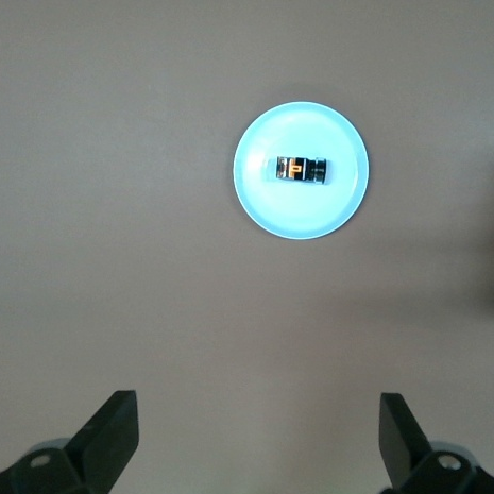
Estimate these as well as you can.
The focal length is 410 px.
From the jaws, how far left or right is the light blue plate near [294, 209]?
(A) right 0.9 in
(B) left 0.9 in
A

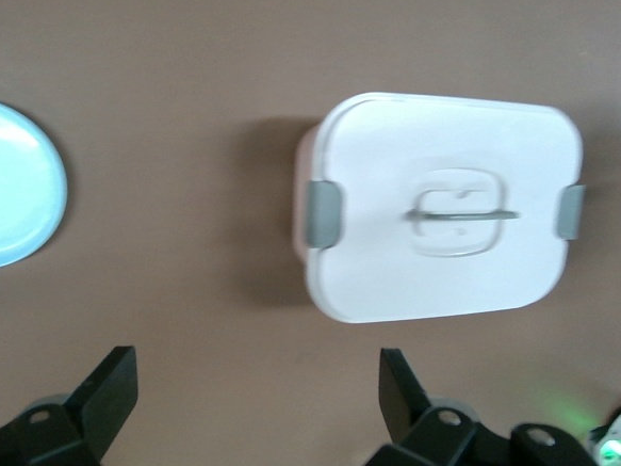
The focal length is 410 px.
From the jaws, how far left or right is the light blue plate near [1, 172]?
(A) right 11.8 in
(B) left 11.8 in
B

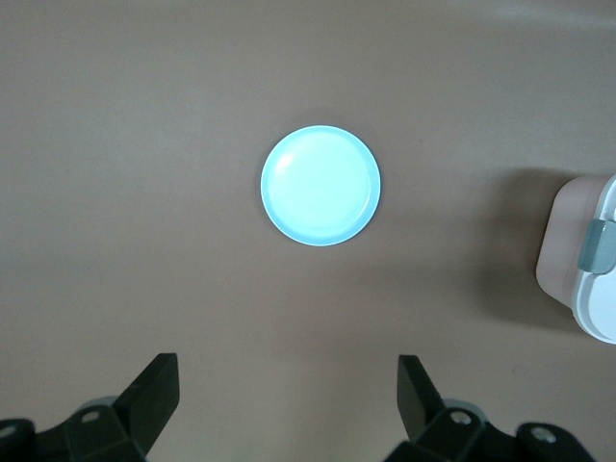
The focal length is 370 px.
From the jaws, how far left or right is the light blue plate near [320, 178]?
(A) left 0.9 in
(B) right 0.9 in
B

